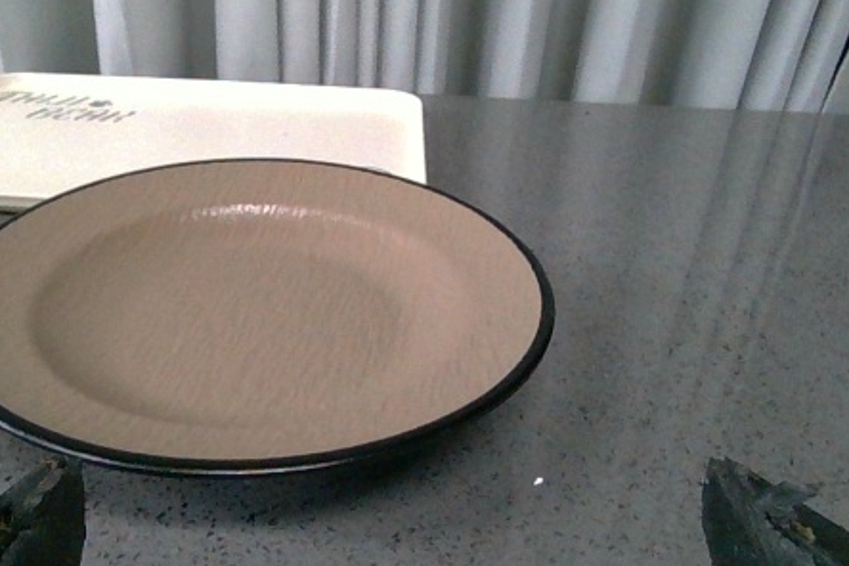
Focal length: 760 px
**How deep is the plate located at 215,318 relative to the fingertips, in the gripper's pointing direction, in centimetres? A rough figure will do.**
19 centimetres

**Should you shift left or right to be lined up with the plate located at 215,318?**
left

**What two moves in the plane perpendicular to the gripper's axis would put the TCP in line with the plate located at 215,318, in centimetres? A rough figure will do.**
5 centimetres left, then 9 centimetres down

